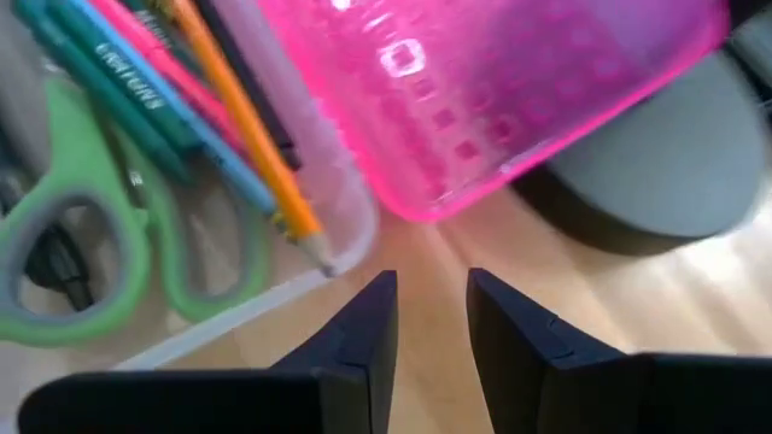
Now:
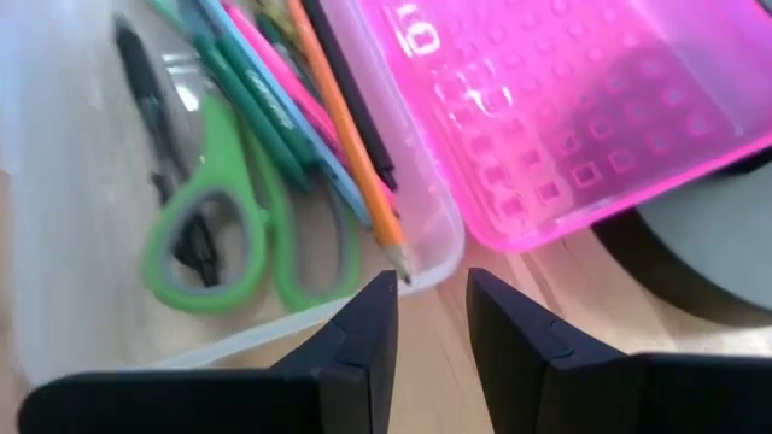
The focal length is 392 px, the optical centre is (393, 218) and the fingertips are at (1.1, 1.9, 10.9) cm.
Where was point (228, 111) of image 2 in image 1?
[80, 98]
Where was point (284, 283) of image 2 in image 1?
[175, 292]
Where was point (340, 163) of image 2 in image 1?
[229, 145]
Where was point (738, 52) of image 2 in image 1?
out of view
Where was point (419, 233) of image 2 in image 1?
[329, 215]
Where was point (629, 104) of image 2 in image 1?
[538, 51]
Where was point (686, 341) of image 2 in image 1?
[595, 277]
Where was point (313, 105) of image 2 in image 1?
[189, 81]
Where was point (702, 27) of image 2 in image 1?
out of view
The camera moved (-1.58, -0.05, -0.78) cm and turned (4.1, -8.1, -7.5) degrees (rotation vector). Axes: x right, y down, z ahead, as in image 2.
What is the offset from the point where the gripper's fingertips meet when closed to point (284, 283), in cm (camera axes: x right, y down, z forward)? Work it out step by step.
In image 1: (175, 292)
Lens distortion: small
With the camera's turn undone = (175, 292) rotated by (-4.1, 8.1, 7.5) degrees = (231, 291)
Parallax in x = 231 - 284 = -53 px
Pixels from centre = 231 - 393 = -162 px
Depth = (focal length * move right - pixels from centre * move ahead) / parallax = (392 * (-1.58) - (-162) * (-0.78)) / (-53) = (-619.36 - 126.36) / (-53) = -745.72 / (-53) = 14.1 cm
Right of the camera = (x - centre x) * depth / focal length = (284 - 393) * 14.1 / 392 = -3.9 cm
Down from the camera = (y - centre y) * depth / focal length = (283 - 218) * 14.1 / 392 = 2.3 cm
Offset = (right, down, depth) - fingertips = (-3.9, 2.3, 14.1) - (1.1, 1.9, 10.9) = (-5.0, 0.4, 3.2) cm
Would closing now pinch that exact spot? no
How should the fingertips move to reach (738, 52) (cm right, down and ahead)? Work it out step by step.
In image 1: out of view, so can't triangulate
Estimated depth ≈ 15.5 cm
Right of the camera ≈ 13.8 cm
Down from the camera ≈ -6.7 cm
Offset = (right, down, depth) - fingertips = (13.8, -6.7, 15.5) - (1.1, 1.9, 10.9) = (12.7, -8.6, 4.6) cm
Would closing now pinch that exact spot? no
